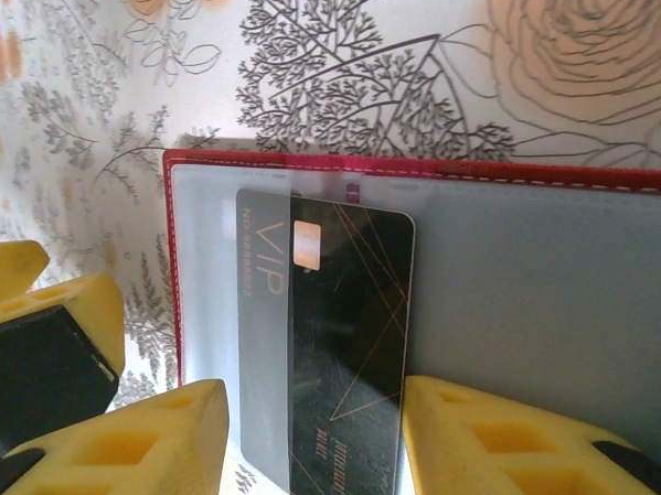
alignment offset from the gripper axis to the dark credit card near (350, 253) = 0.8 cm right, then 2.7 cm up.
TCP to the dark credit card near (350, 253) along tool axis = 1.6 cm.
